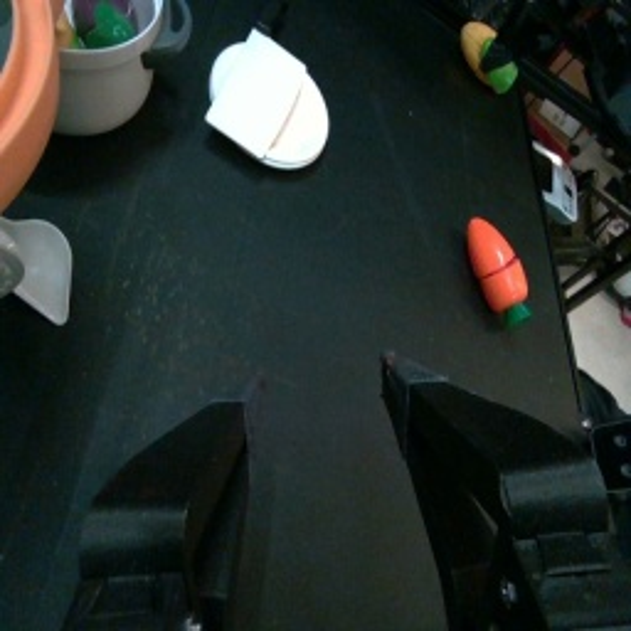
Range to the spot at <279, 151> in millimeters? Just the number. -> 336
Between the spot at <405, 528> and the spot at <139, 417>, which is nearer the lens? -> spot at <139, 417>
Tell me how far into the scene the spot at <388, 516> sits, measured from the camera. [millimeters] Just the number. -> 279
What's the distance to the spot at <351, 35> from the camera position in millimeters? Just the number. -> 448
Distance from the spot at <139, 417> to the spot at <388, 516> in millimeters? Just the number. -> 178
